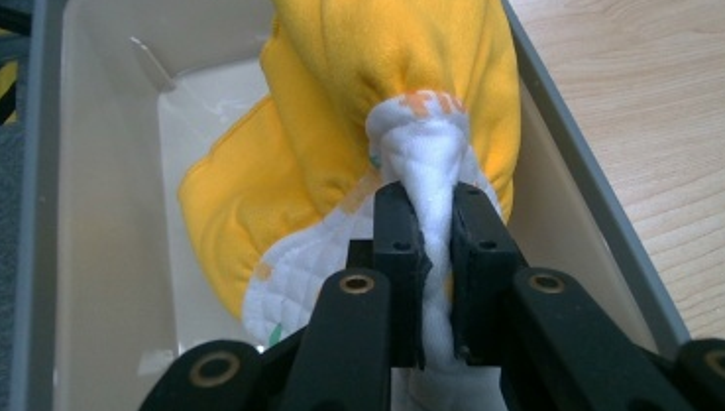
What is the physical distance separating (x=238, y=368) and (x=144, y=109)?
0.23 metres

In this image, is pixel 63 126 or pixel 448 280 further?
pixel 63 126

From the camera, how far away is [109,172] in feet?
0.65

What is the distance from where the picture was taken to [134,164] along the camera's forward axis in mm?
223

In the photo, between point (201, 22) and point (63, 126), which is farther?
point (201, 22)

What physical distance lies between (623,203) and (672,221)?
2.8 cm

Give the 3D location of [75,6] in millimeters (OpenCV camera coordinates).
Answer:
(-133, -92, 201)

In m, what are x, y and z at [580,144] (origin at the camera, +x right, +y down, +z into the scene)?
(0.080, -0.022, 0.152)

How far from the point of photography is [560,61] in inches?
10.82

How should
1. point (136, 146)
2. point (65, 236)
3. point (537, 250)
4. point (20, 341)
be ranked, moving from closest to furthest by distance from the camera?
point (20, 341)
point (65, 236)
point (537, 250)
point (136, 146)

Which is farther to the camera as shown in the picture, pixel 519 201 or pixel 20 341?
pixel 519 201

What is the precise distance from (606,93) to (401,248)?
251 millimetres

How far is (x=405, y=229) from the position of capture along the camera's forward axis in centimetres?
8.4

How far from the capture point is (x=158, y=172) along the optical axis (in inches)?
9.67

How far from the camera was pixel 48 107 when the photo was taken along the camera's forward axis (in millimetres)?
171

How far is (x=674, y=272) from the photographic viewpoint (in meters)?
0.22

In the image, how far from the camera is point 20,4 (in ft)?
3.71

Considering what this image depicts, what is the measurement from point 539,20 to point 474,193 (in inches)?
9.91

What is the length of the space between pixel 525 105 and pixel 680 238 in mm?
134

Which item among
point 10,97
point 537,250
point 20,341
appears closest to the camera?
point 20,341

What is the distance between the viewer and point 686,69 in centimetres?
26.9

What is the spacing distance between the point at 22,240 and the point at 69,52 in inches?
3.66

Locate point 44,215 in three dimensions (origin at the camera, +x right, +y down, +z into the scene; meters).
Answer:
(-0.110, 0.003, 0.153)
